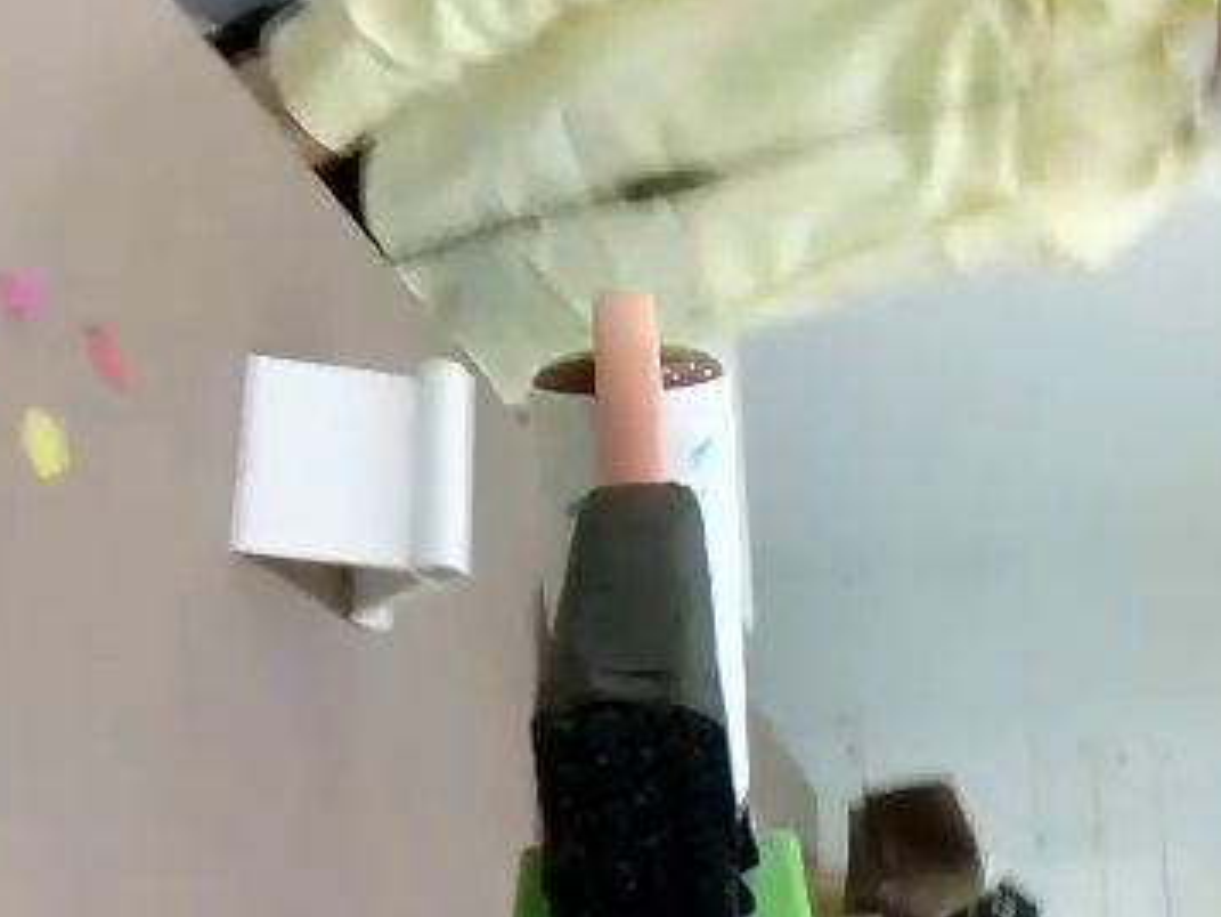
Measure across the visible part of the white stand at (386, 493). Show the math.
True span ≈ 11.3 cm
Edge pixels: (237, 491), (470, 495)
Span in pixels = √((470 - 237)² + (495 - 491)²) = 233 px
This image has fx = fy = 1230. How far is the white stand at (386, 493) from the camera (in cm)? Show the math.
Distance = focal length · true span / span in pixels = 1230 · 11.3 / 233 = 59.7 cm
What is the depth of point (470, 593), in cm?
84.6
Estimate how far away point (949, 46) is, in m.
0.769
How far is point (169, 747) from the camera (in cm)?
49.9
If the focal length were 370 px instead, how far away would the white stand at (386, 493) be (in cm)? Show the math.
Distance = focal length · true span / span in pixels = 370 · 11.3 / 233 = 17.9 cm
